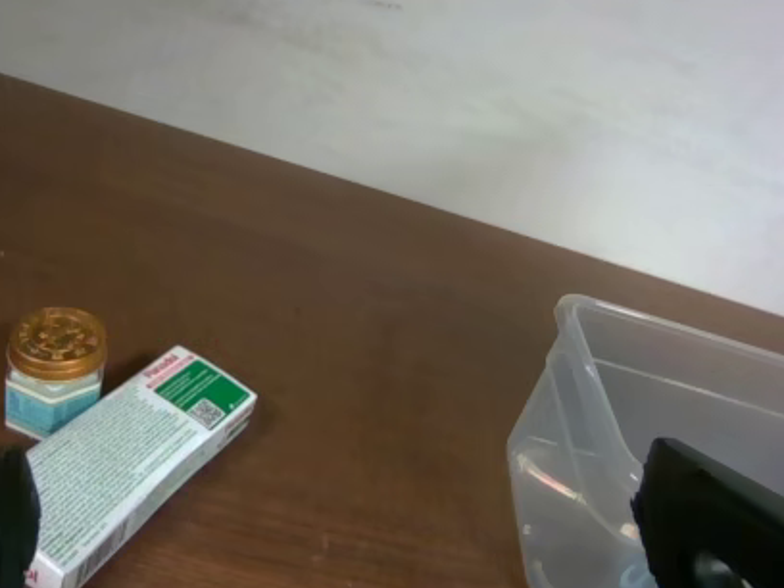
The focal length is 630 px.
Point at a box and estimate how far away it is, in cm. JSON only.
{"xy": [114, 464], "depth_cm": 24.8}
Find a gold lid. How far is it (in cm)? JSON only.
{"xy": [58, 339], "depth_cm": 26.7}
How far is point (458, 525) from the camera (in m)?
0.307
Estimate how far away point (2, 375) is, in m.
0.305
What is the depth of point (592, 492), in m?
0.255
